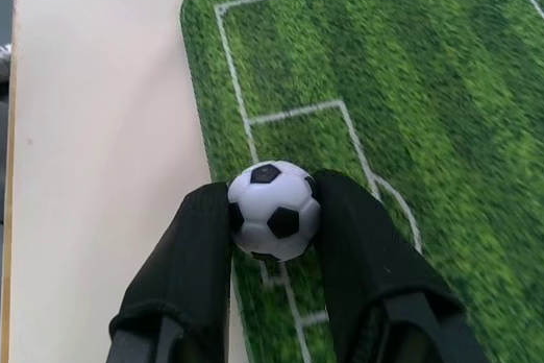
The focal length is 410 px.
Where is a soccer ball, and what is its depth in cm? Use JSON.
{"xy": [273, 210], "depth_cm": 8.5}
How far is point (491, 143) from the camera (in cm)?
11.9
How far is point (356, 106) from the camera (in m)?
0.12
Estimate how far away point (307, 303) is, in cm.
9.8
